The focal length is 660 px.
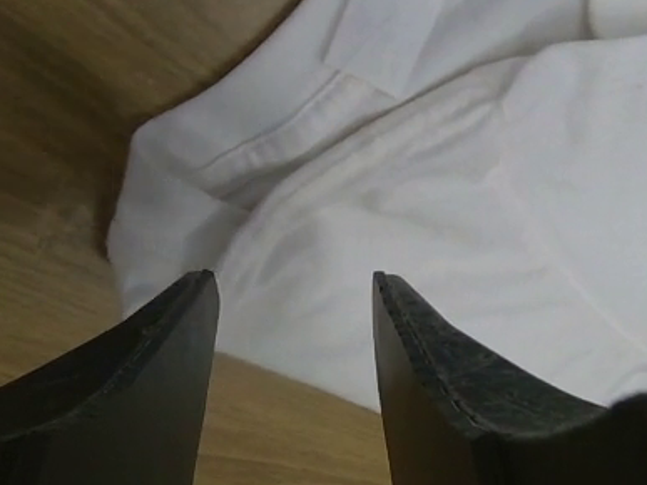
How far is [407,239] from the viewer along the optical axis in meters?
0.202

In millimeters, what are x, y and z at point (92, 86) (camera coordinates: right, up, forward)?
(-54, 37, 152)

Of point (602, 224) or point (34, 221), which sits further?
point (602, 224)

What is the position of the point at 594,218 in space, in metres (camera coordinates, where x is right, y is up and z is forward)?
(0.096, 0.009, 0.231)

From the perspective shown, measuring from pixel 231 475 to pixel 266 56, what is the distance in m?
0.147

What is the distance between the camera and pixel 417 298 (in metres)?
0.124

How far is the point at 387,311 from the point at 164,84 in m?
0.080

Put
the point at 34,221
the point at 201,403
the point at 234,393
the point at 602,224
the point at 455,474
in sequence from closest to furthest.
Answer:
the point at 455,474, the point at 201,403, the point at 34,221, the point at 234,393, the point at 602,224

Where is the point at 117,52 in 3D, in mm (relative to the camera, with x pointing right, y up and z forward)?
(-48, 44, 150)

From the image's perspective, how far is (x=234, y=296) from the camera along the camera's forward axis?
188mm

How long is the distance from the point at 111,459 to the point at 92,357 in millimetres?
19

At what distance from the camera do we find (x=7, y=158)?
152 mm

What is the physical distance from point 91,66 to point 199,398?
0.080m

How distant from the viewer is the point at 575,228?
0.230m

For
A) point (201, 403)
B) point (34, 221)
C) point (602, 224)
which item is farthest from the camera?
point (602, 224)

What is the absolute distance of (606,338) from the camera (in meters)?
0.271

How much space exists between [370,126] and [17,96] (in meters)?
0.091

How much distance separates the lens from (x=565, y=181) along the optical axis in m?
0.221

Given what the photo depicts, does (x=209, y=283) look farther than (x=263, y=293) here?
No

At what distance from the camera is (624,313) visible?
0.875ft

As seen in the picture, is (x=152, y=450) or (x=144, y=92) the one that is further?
(x=144, y=92)

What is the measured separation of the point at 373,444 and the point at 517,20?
0.531ft

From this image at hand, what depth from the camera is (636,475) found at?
3.8cm
